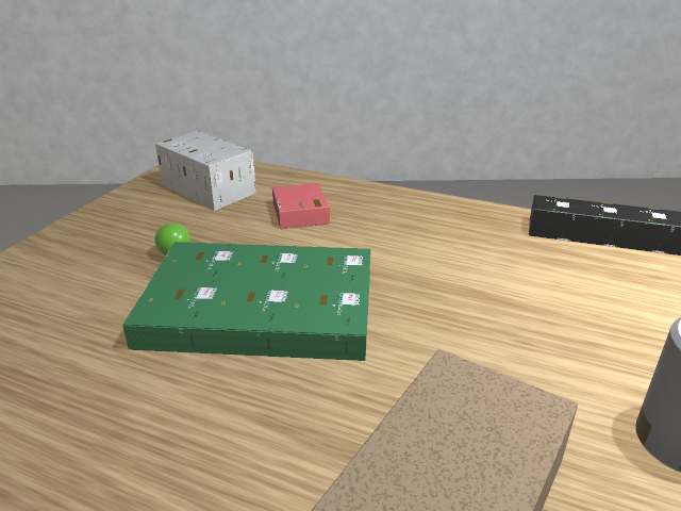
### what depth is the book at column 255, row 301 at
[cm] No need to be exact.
Maybe 60 centimeters.

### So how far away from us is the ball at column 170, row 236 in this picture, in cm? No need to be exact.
Roughly 71 centimeters from the viewpoint.

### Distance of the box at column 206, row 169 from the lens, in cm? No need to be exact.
That's 82 centimeters.

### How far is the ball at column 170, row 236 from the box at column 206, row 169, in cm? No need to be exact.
Just about 15 centimeters.

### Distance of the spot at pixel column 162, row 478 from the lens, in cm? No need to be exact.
Depth: 46 centimeters.

